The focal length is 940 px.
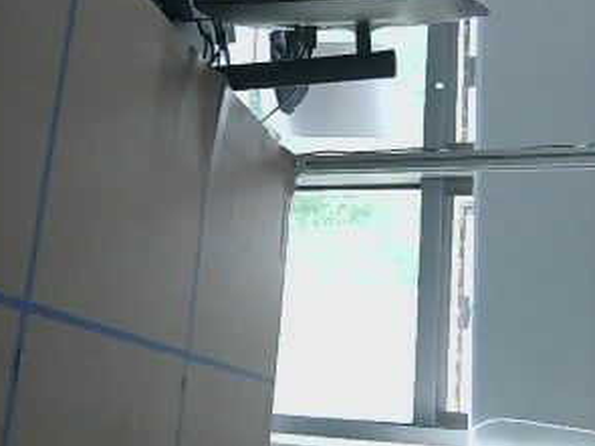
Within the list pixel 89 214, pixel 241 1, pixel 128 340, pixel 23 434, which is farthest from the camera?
pixel 241 1

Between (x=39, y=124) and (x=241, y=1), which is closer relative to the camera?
(x=39, y=124)

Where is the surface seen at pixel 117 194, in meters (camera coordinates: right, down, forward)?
(-0.200, -0.031, 1.029)

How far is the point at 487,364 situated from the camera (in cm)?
271.9

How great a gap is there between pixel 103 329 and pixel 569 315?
1945 millimetres

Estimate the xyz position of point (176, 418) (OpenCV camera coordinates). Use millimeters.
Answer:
(-154, 249, 1189)

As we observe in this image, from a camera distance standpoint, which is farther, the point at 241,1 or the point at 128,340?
the point at 241,1

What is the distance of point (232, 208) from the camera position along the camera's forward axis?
4.536 ft

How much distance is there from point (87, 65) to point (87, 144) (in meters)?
0.082

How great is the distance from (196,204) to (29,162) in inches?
15.98

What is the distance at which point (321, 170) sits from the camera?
64.46 inches

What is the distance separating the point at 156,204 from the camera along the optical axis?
3.701 ft

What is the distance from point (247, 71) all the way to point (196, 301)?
0.369m

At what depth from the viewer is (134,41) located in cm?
106.4

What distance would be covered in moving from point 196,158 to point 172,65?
0.449 ft

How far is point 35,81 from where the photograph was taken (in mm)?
865

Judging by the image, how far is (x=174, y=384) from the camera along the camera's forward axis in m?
1.181

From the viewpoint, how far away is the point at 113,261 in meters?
1.020

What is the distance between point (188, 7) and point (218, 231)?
325 millimetres

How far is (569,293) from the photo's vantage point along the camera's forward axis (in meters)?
2.693

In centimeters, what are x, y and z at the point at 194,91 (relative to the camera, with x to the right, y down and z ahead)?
(-13.7, -17.5, 123.6)

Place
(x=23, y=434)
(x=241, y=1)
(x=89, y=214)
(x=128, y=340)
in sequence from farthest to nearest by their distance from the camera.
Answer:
(x=241, y=1), (x=128, y=340), (x=89, y=214), (x=23, y=434)
